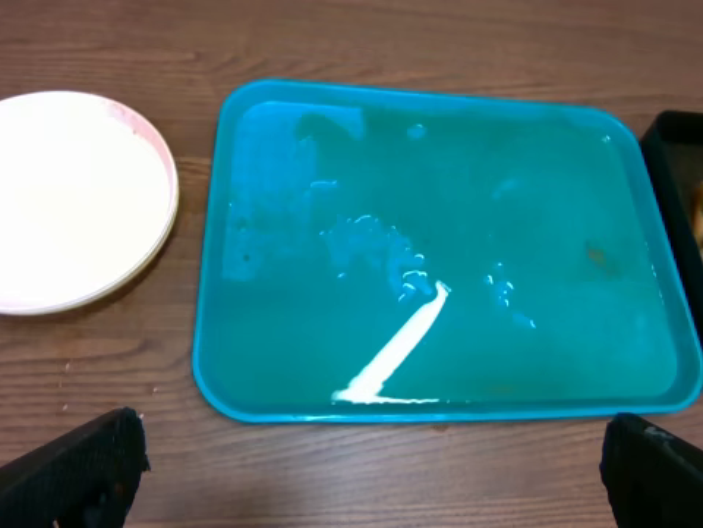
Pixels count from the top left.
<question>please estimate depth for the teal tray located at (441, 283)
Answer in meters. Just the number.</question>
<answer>0.399</answer>
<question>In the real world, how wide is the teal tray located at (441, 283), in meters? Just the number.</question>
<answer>0.410</answer>
